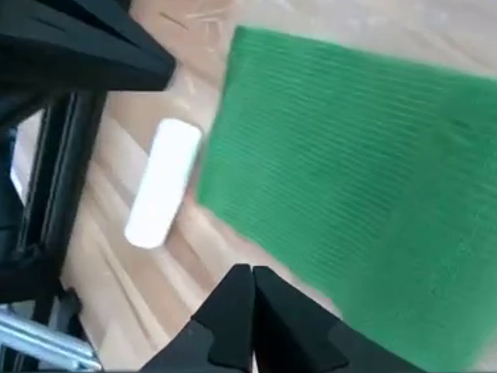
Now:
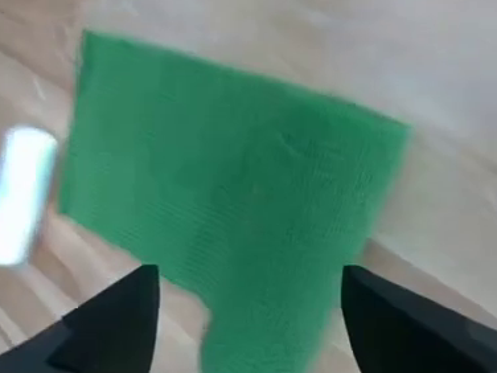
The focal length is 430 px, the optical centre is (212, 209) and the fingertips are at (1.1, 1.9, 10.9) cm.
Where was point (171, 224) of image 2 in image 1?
[305, 219]
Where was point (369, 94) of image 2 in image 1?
out of view
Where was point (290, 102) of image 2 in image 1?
[462, 88]
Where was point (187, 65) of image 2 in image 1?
[342, 55]
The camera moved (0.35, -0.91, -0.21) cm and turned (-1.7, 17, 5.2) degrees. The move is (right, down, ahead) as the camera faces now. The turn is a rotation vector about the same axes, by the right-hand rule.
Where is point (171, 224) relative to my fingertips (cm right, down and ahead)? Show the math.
Match in image 1: (305, 219)
Lens distortion: small
Without the rotation = (305, 219) rotated by (1.7, -17, -5.2) degrees = (176, 204)
Disparity in y = 204 - 224 = -20 px
Pixels from centre = 204 - 209 = -5 px
Depth = (focal length · move down - pixels from centre · move ahead) / disparity = (430 · (-0.91) - (-5) · (-0.21)) / (-20) = (-391.3 - 1.05) / (-20) = -392.35 / (-20) = 19.6 cm
Right of the camera = (x - centre x) · depth / focal length = (171 - 212) · 19.6 / 430 = -1.9 cm
Down from the camera = (y - centre y) · depth / focal length = (224 - 209) · 19.6 / 430 = 0.7 cm
From the fingertips = (right, down, depth) - fingertips = (-1.9, 0.7, 19.6) - (1.1, 1.9, 10.9) = (-3.0, -1.2, 8.7) cm
Between the fingers? no
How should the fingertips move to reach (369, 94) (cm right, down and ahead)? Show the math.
Match in image 1: out of view, so can't triangulate
Depth by eye ≈ 15.1 cm
Right of the camera = (x - centre x) · depth / focal length = (369 - 212) · 15.1 / 430 = 5.5 cm
Down from the camera = (y - centre y) · depth / focal length = (94 - 209) · 15.1 / 430 = -4.0 cm
From the fingertips = (right, down, depth) - fingertips = (5.5, -4.0, 15.1) - (1.1, 1.9, 10.9) = (4.4, -5.9, 4.2) cm
Between the fingers? no
